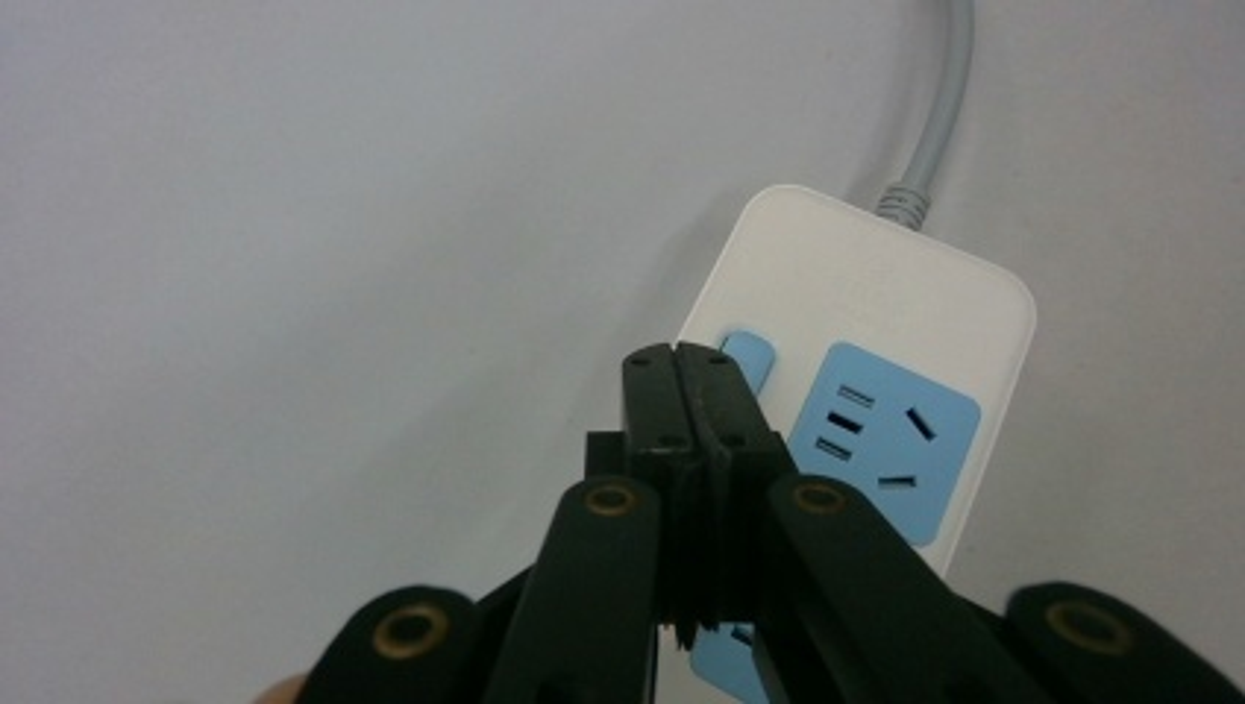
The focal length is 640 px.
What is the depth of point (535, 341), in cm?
17.9
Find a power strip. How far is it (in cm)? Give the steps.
Location: (870, 327)
Edge pixels: (695, 305), (996, 431)
Apparent size = sqrt((996 - 695)^2 + (431 - 305)^2) = 326 px
Actual size ≈ 7.1 cm
Distance = focal length * actual size / apparent size = 640 * 7.1 / 326 = 13.9 cm
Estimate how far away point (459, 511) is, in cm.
16.6
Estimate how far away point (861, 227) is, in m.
0.153
